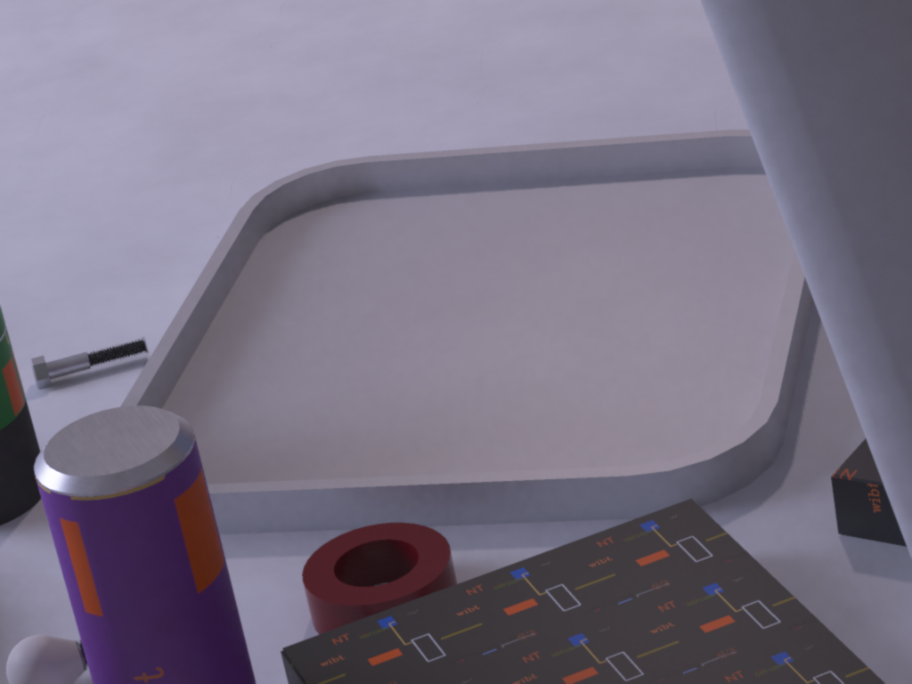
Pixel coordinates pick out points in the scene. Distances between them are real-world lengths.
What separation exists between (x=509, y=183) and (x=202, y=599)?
1.570 ft

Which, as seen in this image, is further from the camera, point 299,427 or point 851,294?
point 299,427

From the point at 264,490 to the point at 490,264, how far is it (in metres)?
0.222

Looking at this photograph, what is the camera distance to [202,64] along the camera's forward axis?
159.8cm

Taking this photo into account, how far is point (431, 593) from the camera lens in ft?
3.361

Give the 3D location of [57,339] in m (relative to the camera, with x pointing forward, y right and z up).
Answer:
(1.319, -0.183, 0.001)

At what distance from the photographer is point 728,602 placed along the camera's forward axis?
986mm

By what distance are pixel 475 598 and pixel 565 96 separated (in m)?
0.503

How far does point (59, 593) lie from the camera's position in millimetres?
1118

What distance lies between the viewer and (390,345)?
1.249 m

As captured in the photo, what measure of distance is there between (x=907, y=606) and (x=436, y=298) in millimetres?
338

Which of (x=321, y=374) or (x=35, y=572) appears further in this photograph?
(x=321, y=374)

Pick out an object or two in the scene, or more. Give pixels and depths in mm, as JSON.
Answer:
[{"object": "tray", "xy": [492, 337], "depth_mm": 1239}]

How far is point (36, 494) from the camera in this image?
118.4cm

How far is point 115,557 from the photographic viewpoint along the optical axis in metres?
0.922

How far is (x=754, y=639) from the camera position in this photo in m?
0.964

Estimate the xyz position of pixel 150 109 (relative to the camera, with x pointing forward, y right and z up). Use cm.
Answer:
(155.2, -16.5, 12.6)

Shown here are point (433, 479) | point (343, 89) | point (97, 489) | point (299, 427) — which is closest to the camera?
point (97, 489)
